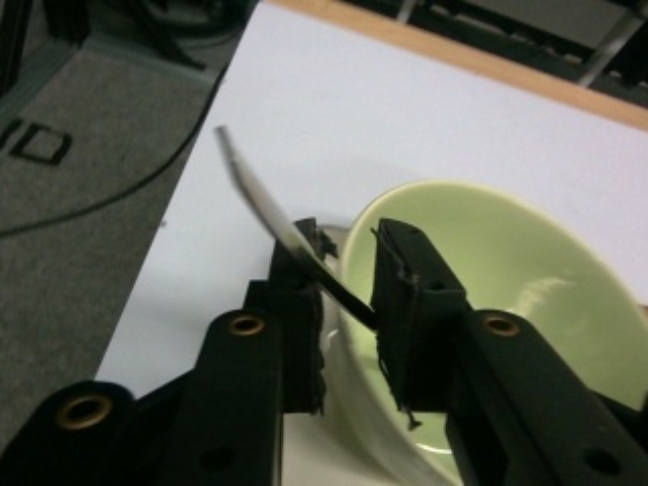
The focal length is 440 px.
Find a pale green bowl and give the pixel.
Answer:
[527,284]

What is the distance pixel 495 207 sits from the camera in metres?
0.185

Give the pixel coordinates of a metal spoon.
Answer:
(268, 203)

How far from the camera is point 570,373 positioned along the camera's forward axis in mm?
62

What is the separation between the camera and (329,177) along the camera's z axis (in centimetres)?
25.9

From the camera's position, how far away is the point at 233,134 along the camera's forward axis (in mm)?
257

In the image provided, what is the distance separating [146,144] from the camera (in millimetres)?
1054

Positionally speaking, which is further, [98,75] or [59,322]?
[98,75]

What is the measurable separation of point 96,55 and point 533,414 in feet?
4.644

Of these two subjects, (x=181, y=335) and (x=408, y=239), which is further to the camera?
(x=181, y=335)

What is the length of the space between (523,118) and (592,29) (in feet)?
5.357

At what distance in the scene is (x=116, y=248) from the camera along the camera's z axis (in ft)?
2.869

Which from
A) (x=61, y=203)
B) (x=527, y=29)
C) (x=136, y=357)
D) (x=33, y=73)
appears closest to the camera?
(x=136, y=357)

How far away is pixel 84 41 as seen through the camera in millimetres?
1192

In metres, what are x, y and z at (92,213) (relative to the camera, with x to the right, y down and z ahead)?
(-0.487, -0.061, 0.900)

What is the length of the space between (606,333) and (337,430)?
11.1 centimetres

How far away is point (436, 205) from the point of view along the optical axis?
0.180m

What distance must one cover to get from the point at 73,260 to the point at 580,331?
878 millimetres

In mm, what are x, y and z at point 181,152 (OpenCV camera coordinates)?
(-354, -223, 1073)
